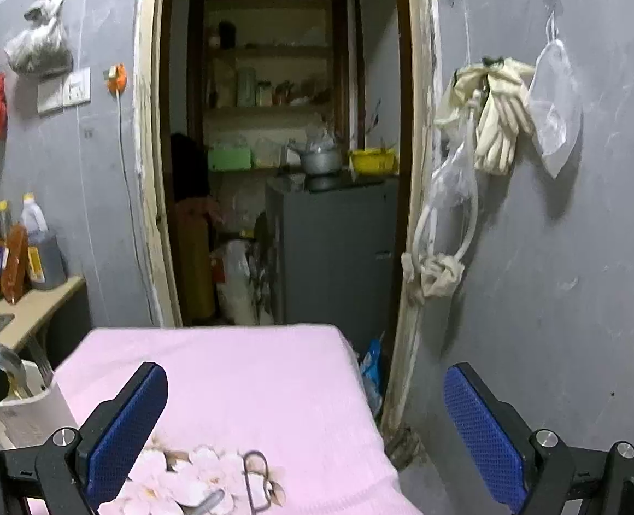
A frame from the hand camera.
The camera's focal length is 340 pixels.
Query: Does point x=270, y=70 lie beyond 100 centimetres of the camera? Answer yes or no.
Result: Yes.
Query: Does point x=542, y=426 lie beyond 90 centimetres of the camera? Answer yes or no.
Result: No.
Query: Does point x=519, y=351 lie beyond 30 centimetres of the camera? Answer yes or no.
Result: Yes.
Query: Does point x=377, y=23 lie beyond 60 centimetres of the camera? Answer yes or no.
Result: Yes.
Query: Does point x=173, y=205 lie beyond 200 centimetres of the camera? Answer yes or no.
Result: No.
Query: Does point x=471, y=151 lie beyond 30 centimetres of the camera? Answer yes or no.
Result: Yes.
